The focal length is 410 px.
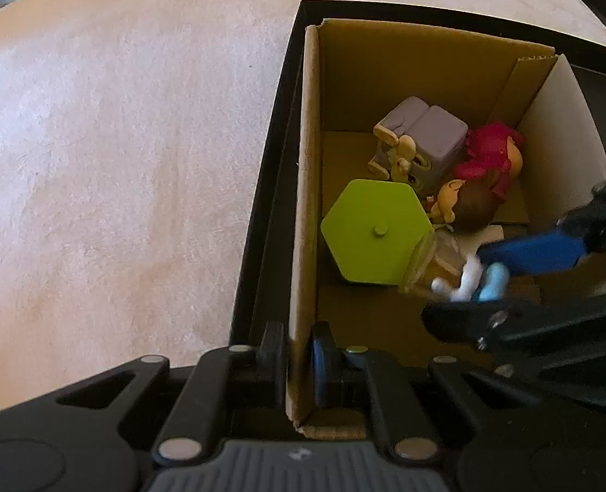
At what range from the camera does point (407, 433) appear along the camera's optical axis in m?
0.064

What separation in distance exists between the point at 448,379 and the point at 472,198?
15.9cm

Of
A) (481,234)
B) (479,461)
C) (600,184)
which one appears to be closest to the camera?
(479,461)

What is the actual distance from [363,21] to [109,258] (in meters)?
0.231

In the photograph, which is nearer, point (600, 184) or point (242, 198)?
point (600, 184)

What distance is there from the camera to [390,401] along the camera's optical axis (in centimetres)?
7.5

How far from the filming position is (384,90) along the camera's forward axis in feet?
0.801

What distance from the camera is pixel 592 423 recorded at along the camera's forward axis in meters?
0.057

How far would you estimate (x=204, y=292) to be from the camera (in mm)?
255

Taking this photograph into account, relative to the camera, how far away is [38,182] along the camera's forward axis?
0.302 meters

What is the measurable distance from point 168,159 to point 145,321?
0.419 feet

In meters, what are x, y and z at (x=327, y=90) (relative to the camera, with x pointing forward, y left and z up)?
(0.247, -0.016, 0.100)

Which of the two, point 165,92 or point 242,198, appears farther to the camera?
point 165,92

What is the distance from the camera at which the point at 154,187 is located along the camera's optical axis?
28.9 centimetres

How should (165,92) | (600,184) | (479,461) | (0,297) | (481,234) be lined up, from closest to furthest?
(479,461) → (600,184) → (481,234) → (0,297) → (165,92)

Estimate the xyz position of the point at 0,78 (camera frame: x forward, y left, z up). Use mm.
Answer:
(370, 381, 208)

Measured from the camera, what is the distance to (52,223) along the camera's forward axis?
0.284 m

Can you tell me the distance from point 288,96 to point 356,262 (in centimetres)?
15.6

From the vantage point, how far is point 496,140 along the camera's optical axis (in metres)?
0.243

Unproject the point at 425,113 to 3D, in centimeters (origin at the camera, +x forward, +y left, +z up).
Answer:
(23.7, -7.7, 8.3)

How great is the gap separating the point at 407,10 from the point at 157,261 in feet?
0.983

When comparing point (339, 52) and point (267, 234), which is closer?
point (339, 52)

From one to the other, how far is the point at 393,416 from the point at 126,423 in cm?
5.0
